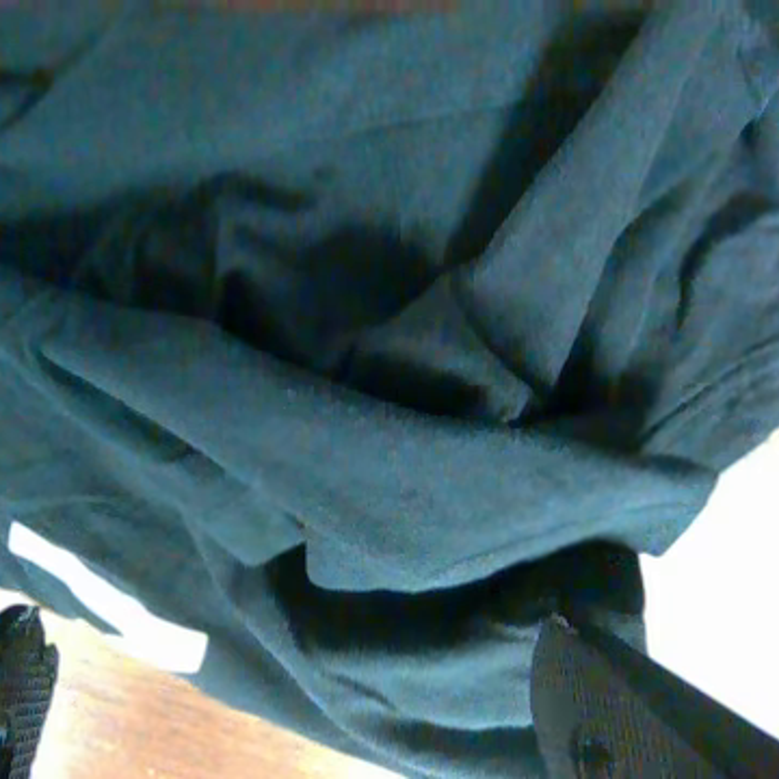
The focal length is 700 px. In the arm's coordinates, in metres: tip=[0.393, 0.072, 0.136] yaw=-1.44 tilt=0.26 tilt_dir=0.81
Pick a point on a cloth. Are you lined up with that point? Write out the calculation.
Cloth: at (319, 433)
Where the gripper would land: (345, 458)
Error right in the image ≈ -0.006 m
Error up in the image ≈ 0.006 m
Image right, in the arm's axes = (cos(yaw), sin(yaw)) = (cos(-1.44), sin(-1.44)) = (0.130, -0.991)
Image up, in the arm's axes = (-sin(yaw), cos(yaw)) = (0.991, 0.130)
Move = error right × image right + error up × image up = -0.006 × (0.130, -0.991) + 0.006 × (0.991, 0.130) = (0.005, 0.007) m
New position = tip + move = (0.393, 0.072) + (0.005, 0.007) = (0.398, 0.079) m
Distance to move = √(0.005² + 0.007²) = 0.009 m
Lined up (within 0.02 m)? 0.009 < 0.02, so yes
